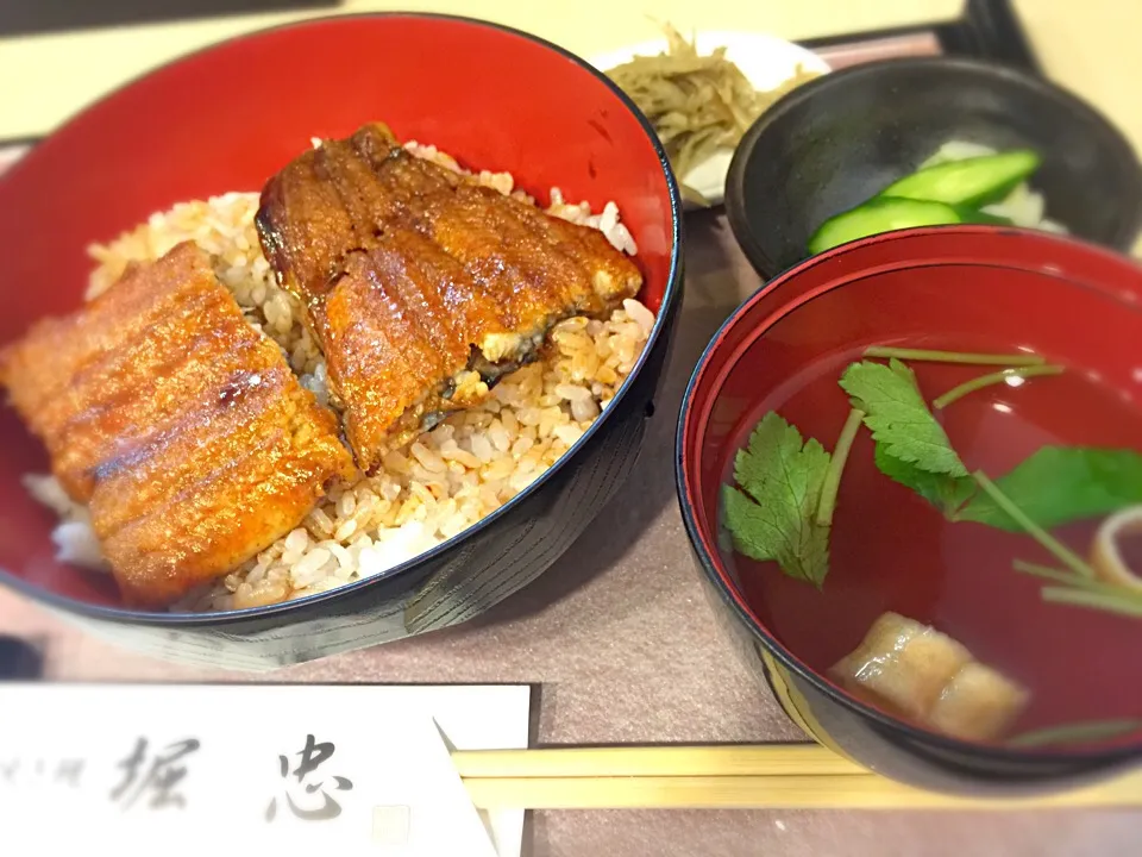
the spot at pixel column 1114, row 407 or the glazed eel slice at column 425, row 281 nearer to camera the spot at pixel column 1114, row 407
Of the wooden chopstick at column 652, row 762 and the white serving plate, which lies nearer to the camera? the wooden chopstick
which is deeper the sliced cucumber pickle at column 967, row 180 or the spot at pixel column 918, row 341 the sliced cucumber pickle at column 967, row 180
